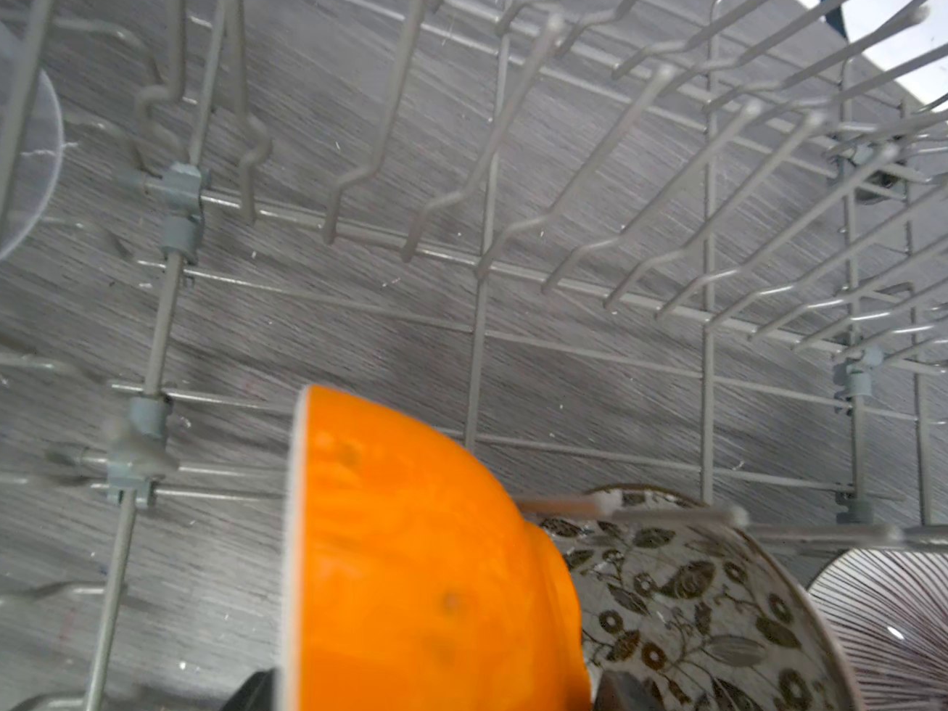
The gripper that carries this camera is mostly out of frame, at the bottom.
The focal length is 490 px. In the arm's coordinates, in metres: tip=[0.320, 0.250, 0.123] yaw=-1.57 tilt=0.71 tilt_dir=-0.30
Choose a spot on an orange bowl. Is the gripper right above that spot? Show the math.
Orange bowl: pixel (423, 619)
Spot straight below the gripper: (455, 695)
Offset right in the image ≈ -0.010 m
Offset up in the image ≈ 0.017 m
Image right, in the arm's axes = (cos(yaw), sin(yaw)) = (cos(-1.57), sin(-1.57)) = (0.001, -1.000)
Image up, in the arm's axes = (-sin(yaw), cos(yaw)) = (1.000, 0.001)
Move = offset right × image right + offset up × image up = -0.010 × (0.001, -1.000) + 0.017 × (1.000, 0.001) = (0.017, 0.010) m
New position = tip + move = (0.320, 0.250) + (0.017, 0.010) = (0.337, 0.260) m
Distance to move = √(0.017² + 0.010²) = 0.01972 m
Lined up (within 0.02 m)? 0.01972 < 0.02, so yes
